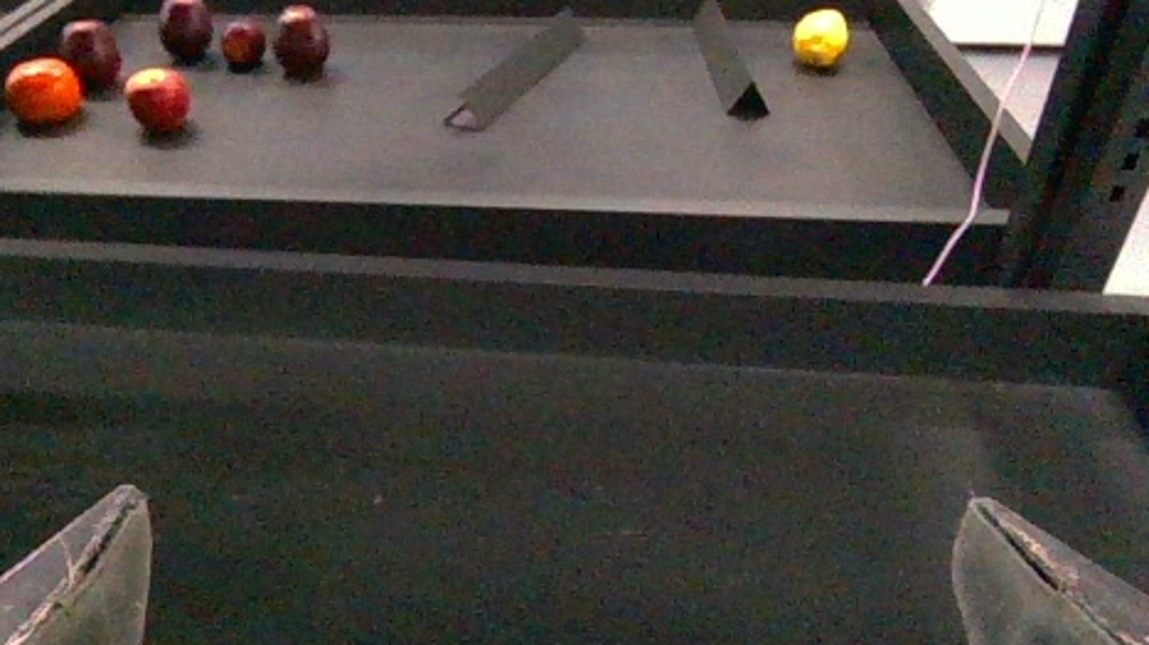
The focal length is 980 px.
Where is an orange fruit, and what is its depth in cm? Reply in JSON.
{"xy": [40, 87], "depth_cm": 110.7}
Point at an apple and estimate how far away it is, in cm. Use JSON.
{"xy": [156, 94], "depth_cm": 108.0}
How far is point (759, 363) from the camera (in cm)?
74.9
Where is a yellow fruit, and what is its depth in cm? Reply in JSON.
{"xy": [822, 28], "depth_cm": 119.7}
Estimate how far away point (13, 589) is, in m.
0.079
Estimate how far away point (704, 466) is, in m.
0.662
